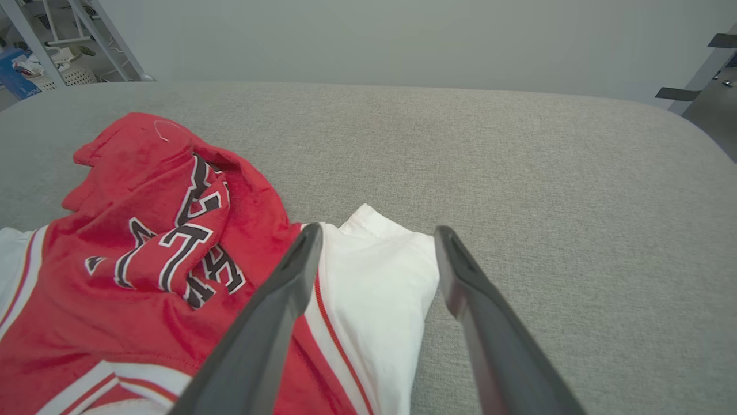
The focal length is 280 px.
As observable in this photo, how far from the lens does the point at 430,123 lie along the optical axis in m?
0.31

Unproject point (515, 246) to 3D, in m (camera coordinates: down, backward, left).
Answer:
(0.030, -0.210, -0.110)

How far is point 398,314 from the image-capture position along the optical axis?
165mm

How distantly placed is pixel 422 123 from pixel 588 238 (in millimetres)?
189

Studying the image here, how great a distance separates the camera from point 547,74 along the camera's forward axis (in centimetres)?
49.1

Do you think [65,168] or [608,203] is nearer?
[608,203]

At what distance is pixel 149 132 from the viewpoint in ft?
0.87

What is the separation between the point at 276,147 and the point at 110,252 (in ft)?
0.53

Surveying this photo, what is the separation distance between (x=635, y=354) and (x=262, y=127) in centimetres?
37.0

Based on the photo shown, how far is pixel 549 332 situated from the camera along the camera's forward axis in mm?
174

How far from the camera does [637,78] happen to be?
0.46m

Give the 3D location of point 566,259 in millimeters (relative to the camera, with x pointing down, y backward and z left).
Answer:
(38, -202, -144)

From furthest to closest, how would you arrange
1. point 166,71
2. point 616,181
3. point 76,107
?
point 166,71
point 76,107
point 616,181

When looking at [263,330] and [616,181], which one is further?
[616,181]

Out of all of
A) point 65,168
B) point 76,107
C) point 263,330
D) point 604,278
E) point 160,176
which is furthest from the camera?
point 76,107

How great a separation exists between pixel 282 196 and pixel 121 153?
0.15 m

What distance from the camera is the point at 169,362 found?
15.9 cm

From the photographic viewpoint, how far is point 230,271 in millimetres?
201

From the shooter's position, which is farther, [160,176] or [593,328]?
[160,176]

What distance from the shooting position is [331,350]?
0.16 m

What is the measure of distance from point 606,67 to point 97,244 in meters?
0.71

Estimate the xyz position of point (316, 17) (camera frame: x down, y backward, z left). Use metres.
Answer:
(-0.349, -0.513, 0.094)

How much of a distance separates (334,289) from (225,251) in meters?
0.09
